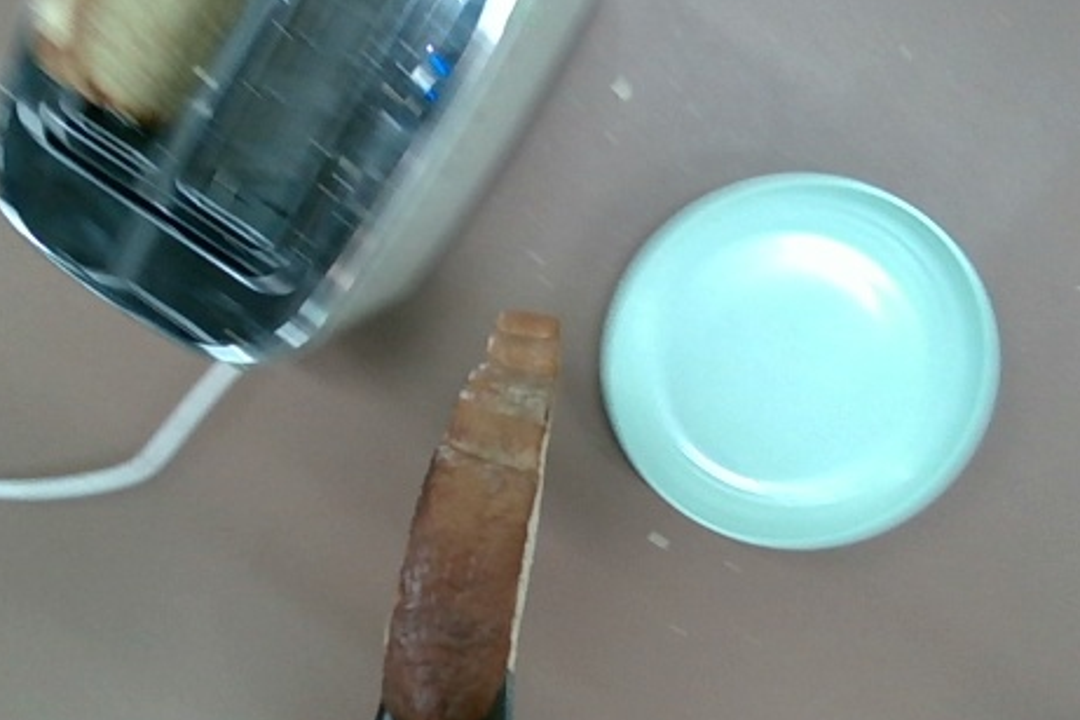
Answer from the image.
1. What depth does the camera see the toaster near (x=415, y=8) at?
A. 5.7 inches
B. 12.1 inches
B
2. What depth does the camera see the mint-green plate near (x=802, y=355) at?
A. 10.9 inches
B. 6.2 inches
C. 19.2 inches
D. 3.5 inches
C
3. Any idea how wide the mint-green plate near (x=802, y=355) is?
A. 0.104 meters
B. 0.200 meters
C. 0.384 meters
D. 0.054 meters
B
